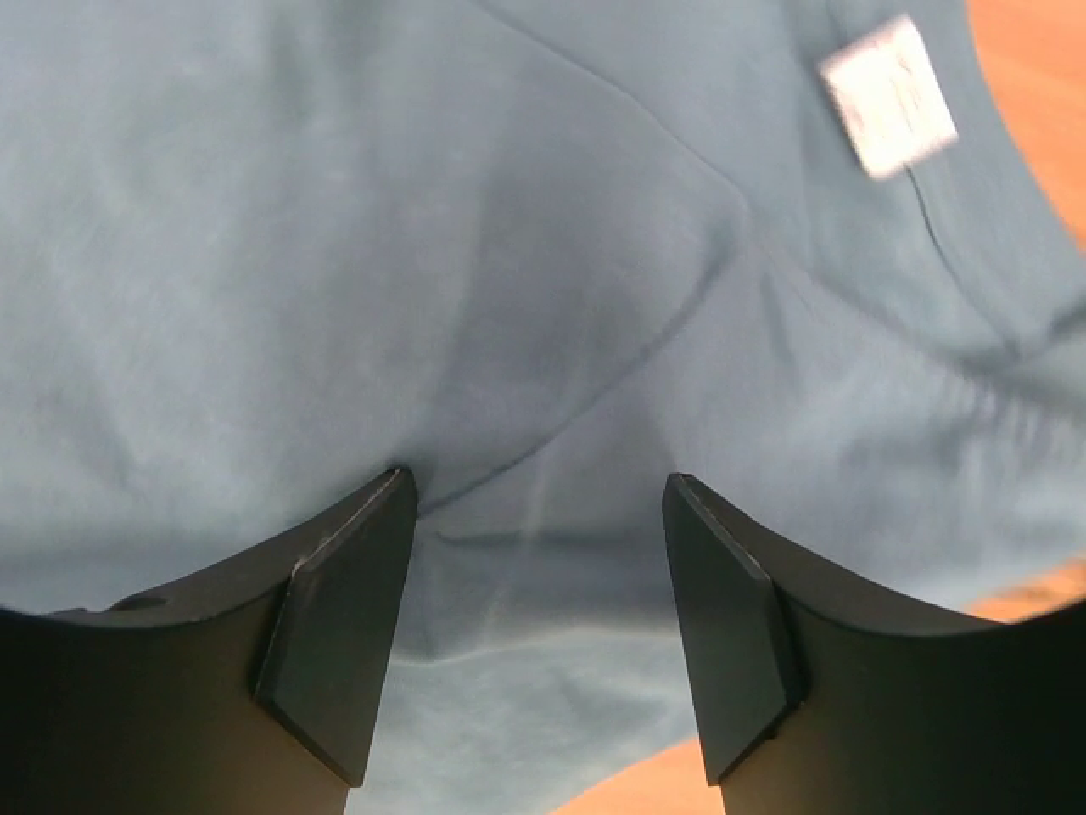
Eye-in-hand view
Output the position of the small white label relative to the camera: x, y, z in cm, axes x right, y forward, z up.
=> (7.7, 15.0, 7.3)
